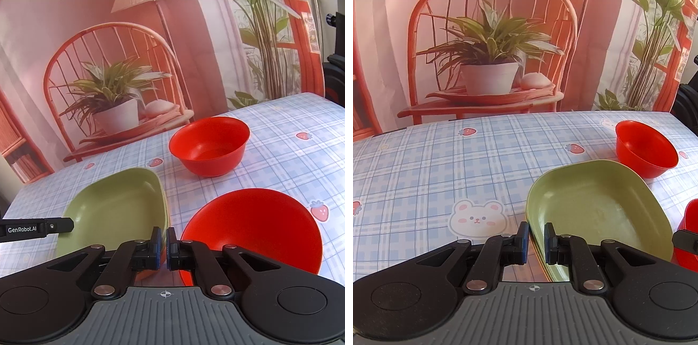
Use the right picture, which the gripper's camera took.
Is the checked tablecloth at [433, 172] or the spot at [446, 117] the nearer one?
The checked tablecloth at [433, 172] is the nearer one.
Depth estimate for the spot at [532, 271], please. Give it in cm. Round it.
About 18 centimeters.
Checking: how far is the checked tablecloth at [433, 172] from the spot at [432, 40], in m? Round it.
That's roughly 0.32 meters.
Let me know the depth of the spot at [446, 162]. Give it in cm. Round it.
Maybe 28 centimeters.
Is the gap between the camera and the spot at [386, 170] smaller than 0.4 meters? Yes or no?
yes
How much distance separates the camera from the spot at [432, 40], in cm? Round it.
I'd say 34 centimeters.
